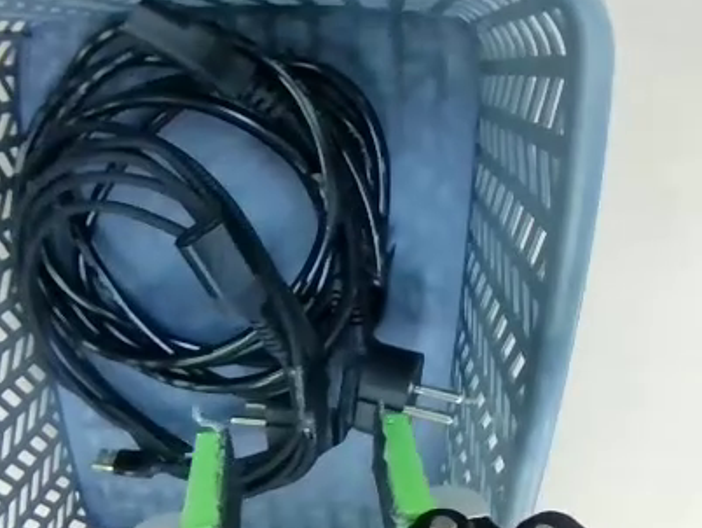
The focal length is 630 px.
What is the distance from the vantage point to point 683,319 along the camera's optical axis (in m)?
0.275

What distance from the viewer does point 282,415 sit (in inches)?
10.34

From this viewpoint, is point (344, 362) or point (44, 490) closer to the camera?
point (344, 362)

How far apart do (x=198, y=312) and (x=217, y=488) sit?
17.2 cm

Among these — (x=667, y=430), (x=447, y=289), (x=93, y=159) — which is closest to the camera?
(x=93, y=159)

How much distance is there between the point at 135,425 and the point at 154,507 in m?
0.067

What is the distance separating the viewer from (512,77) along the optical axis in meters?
0.186

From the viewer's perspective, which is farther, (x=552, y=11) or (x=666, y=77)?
(x=666, y=77)

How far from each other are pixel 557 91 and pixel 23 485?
0.941 feet

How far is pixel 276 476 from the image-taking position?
259mm

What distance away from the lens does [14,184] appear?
25.3 cm

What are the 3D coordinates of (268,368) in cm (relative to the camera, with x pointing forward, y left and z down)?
(27.8, 3.7, 4.6)

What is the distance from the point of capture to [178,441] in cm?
30.5

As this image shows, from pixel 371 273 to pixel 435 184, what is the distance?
0.047m

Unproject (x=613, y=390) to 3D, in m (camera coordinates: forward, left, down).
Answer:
(0.291, -0.130, 0.061)

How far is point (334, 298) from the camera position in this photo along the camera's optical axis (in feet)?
0.789

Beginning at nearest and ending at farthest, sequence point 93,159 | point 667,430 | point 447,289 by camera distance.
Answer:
point 93,159
point 447,289
point 667,430

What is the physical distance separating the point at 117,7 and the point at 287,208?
0.109 metres

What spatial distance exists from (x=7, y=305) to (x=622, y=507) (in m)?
0.336

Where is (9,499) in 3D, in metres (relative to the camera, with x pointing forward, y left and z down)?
(0.257, 0.163, 0.111)

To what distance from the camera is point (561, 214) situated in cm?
14.2

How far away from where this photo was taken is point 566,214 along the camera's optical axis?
0.455 ft

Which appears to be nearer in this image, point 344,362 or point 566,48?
point 566,48
